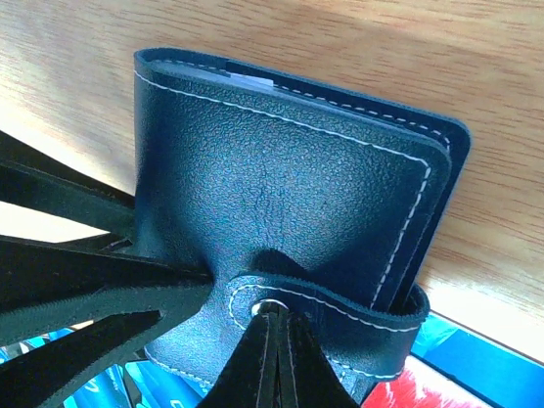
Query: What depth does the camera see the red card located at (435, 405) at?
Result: 10.6 cm
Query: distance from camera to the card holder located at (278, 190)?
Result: 8.2 cm
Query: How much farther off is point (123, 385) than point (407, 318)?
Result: 11.1 cm
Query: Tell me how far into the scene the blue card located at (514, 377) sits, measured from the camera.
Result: 9.2 cm
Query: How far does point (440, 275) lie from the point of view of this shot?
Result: 9.2 cm
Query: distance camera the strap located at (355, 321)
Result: 8.5 cm
